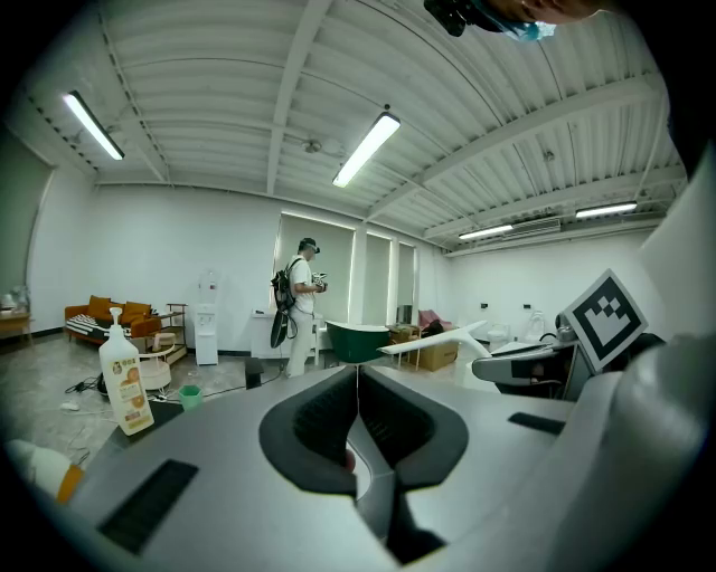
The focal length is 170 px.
- depth of the point at <454, 381>
Give it in feet. Return JSON.
- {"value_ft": 7.1}
- closer to camera: the point at <430, 250> or the point at <282, 361>? Return JSON.
- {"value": "point at <282, 361>"}
- Of the point at <265, 279> and the point at <399, 293>, which one is farther from the camera? Return JSON.
- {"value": "point at <399, 293>"}
- Which is more close to camera, the point at <480, 317> or the point at <468, 358>? Return JSON.
- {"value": "point at <468, 358>"}
